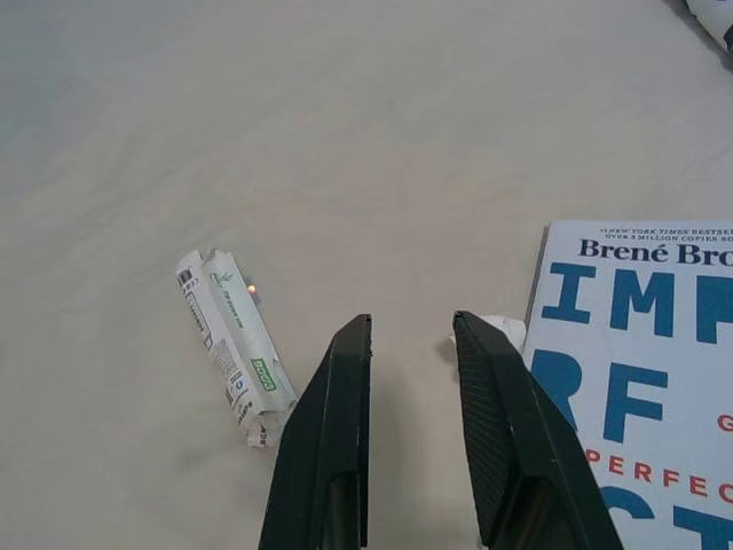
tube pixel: (234,342)
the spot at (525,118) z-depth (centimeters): 35
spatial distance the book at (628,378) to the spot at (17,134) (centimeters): 59
